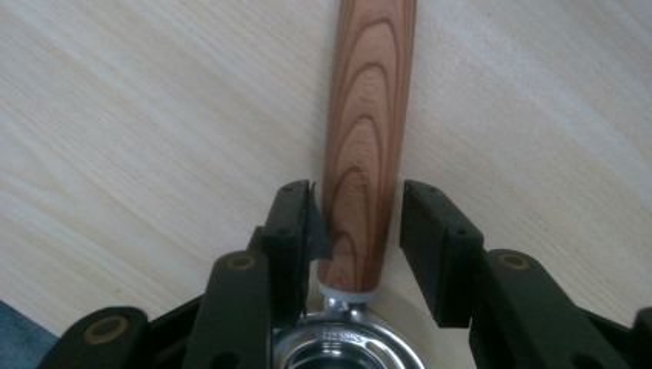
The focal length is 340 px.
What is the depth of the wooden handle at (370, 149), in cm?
8.7
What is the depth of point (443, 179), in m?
0.12
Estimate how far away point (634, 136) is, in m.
0.11
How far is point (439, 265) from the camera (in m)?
0.07
